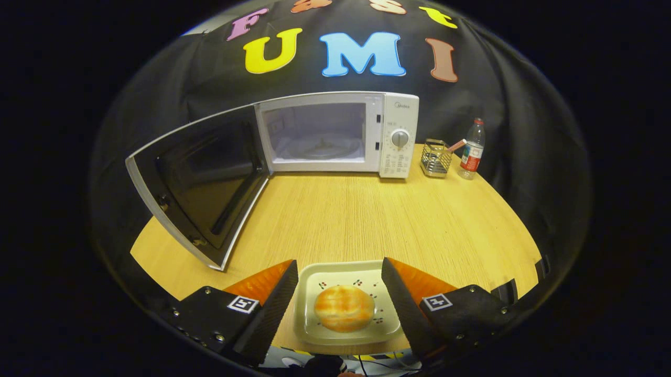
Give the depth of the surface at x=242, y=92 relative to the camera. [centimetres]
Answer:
59.2 cm
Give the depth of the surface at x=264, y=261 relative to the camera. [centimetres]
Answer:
25.1 cm
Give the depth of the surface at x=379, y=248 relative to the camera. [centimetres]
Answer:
26.8 cm
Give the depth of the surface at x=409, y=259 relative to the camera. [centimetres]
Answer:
24.4 cm
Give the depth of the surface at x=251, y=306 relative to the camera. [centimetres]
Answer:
6.1 cm
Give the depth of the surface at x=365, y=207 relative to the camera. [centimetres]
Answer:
35.4 cm
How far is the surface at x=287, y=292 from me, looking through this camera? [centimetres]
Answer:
10.4 cm
